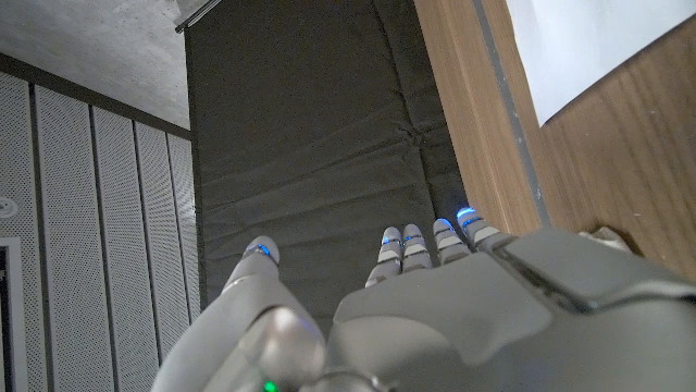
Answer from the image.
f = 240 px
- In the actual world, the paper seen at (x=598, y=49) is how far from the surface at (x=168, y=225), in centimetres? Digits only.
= 185.2
